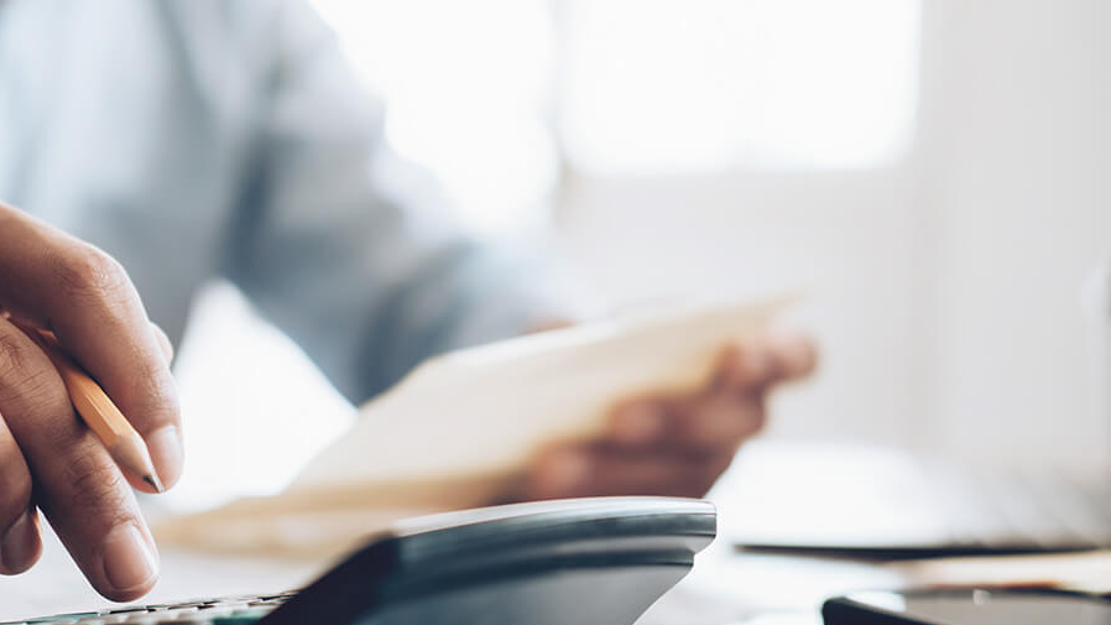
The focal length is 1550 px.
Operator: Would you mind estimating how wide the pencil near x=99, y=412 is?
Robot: My estimate is 0.3 in.
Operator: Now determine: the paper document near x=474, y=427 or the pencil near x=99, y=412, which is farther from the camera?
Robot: Farther: the paper document
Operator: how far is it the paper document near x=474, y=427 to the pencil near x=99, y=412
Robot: Approximately 11.9 in.
